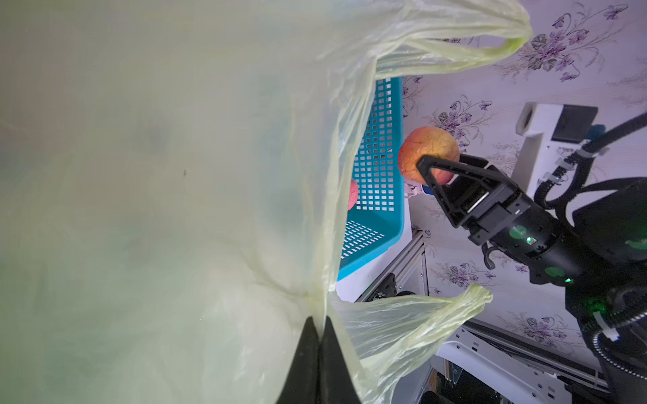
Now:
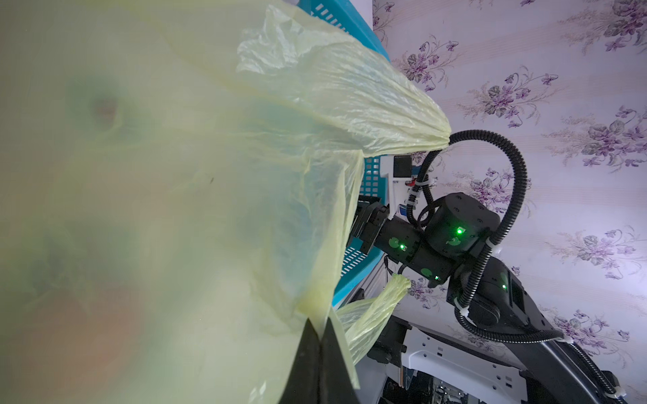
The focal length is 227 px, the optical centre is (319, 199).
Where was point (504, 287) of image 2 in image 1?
moved
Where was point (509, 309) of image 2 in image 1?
moved
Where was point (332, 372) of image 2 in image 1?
on the gripper
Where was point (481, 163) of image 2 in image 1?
hidden
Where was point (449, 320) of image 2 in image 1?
[500, 310]
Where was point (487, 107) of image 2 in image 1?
[531, 62]
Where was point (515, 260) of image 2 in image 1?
hidden
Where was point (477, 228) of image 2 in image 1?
moved
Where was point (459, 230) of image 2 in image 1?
moved
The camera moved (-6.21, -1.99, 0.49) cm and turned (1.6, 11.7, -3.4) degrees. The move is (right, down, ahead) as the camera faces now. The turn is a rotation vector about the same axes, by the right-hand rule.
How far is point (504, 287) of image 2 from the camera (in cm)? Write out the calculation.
Match in image 1: it moved, so can't triangulate
Estimated depth ≈ 25.6 cm
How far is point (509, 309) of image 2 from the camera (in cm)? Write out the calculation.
Match in image 1: it moved, so can't triangulate
Estimated depth ≈ 24.9 cm
